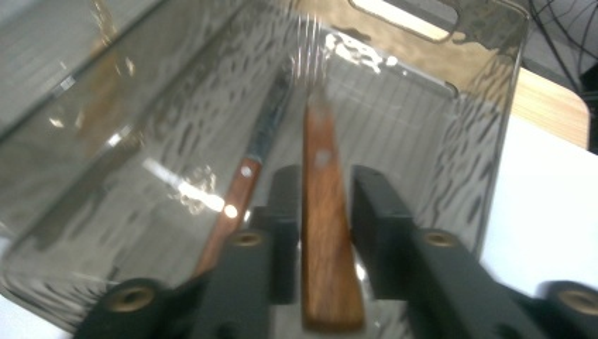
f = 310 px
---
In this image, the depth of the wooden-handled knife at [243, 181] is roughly 20.0 cm.
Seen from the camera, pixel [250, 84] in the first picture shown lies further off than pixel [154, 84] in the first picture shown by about 5.0 cm.
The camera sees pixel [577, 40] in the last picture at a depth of 136.0 cm.
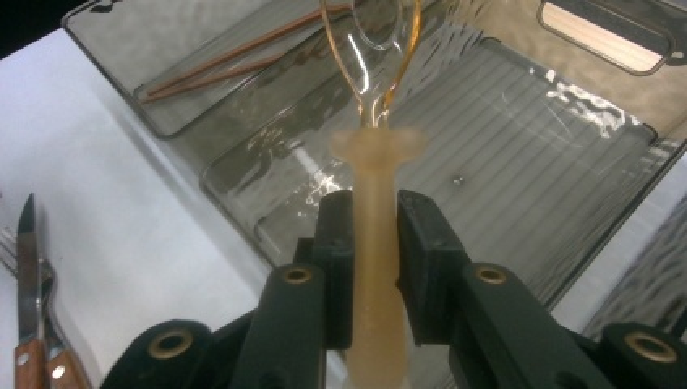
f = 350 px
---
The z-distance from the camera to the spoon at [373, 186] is 8.6 cm.
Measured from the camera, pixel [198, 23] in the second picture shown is 31.6 cm away.
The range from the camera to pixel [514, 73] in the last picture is 27.9 cm.
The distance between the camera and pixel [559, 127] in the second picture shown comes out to 25.4 cm.
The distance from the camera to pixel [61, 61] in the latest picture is 34.3 cm.
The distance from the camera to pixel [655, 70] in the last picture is 22.4 cm.
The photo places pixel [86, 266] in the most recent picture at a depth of 24.4 cm.
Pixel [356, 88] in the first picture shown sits 24.6 cm from the camera.
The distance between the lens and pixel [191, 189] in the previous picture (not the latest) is 19.6 cm.
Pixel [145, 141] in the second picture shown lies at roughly 28.8 cm from the camera.
